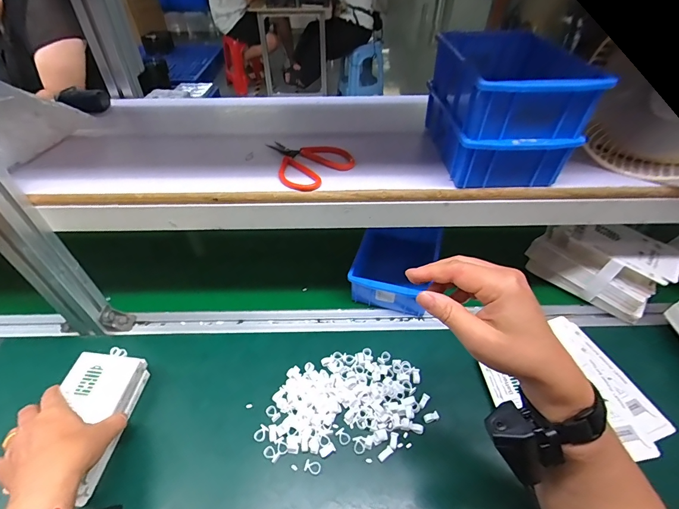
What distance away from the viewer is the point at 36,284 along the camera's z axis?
0.449m

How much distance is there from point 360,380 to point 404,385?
2.34 inches

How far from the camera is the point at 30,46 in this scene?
91.1 centimetres

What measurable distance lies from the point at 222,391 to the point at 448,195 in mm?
392

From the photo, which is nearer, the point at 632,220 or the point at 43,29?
the point at 632,220

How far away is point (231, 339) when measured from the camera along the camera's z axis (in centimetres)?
53.4

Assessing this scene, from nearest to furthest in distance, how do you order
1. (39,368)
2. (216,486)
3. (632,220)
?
(216,486), (632,220), (39,368)

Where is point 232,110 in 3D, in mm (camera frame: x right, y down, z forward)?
(-191, -258, 630)

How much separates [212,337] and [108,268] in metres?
0.470

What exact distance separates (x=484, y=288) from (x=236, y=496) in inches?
13.82

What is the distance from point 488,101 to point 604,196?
0.205 m

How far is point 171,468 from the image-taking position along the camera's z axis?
16.27 inches

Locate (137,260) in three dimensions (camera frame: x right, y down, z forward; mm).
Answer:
(-491, 15, 858)

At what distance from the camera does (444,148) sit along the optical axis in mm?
445

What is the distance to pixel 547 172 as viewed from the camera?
41.1 centimetres

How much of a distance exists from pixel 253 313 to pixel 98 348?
228 millimetres

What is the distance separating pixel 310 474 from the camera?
40.2 cm

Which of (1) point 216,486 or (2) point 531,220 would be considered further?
(2) point 531,220

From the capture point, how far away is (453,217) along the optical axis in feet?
1.775

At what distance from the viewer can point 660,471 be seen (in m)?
0.400

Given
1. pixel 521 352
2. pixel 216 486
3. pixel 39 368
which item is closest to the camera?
pixel 521 352

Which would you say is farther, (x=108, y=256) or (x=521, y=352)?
(x=108, y=256)

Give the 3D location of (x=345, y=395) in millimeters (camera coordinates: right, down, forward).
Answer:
(8, 183, 456)
